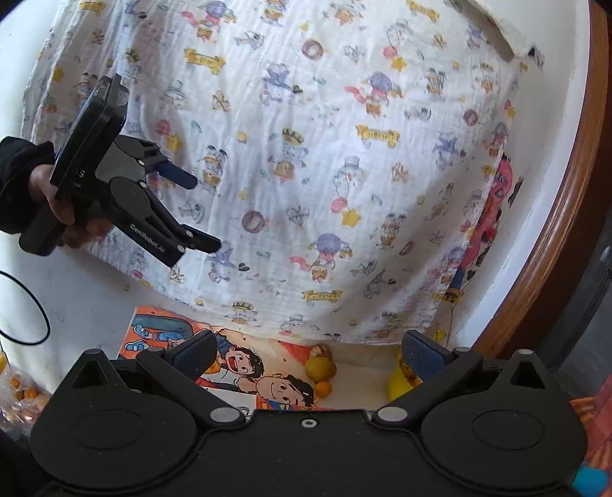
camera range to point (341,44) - 14 in
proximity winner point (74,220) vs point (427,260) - point (74,220)
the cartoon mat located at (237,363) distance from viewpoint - 20 in
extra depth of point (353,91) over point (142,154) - 6 in
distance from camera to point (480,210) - 20 in
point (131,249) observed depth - 17 in
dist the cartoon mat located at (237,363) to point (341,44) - 23 in
